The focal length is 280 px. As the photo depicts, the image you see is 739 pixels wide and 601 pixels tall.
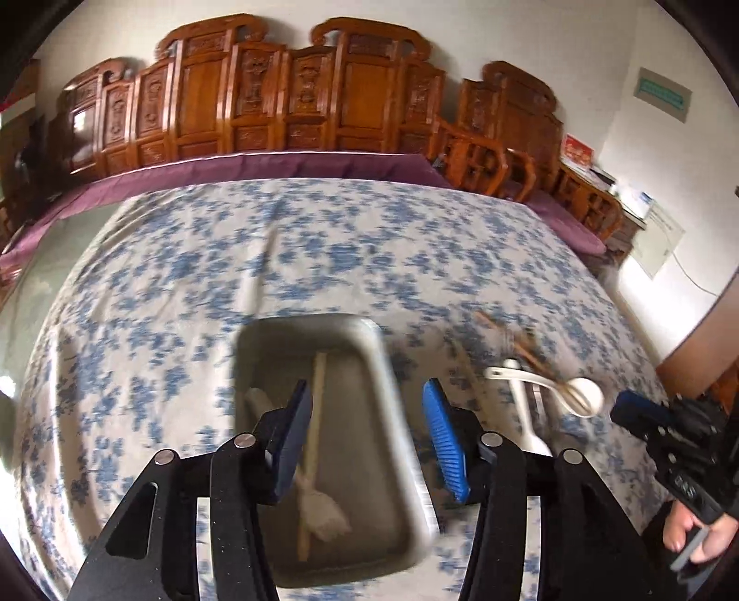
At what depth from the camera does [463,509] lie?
0.642 ft

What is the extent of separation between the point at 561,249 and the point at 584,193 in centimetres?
95.2

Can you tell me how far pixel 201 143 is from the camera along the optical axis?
889mm

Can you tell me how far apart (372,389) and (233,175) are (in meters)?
0.871

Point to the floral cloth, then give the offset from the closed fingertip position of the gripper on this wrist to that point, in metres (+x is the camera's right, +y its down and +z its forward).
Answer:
(370, 241), offset (0.002, -0.148, 0.297)

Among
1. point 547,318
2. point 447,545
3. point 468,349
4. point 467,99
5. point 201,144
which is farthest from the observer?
point 467,99

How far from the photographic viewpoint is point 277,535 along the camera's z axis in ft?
0.530

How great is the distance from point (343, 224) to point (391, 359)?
0.834 feet

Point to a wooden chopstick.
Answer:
[314, 416]

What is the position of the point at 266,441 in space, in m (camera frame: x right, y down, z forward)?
(-0.034, 0.042, 0.082)

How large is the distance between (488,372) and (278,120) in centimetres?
118.4

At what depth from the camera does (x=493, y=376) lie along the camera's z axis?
290mm

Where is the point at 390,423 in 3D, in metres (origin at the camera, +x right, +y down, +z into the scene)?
(0.017, 0.089, 0.220)

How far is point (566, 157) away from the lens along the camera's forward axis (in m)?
1.217

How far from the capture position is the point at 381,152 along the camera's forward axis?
3.642 feet

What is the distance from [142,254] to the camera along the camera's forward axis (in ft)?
1.093

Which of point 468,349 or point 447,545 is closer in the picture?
point 447,545

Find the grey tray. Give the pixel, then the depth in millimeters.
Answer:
[350,432], 233 millimeters

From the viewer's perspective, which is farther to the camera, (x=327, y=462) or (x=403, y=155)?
(x=403, y=155)

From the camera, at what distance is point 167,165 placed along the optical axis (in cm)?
83.6

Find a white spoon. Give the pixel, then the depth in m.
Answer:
[319,509], 0.168 m
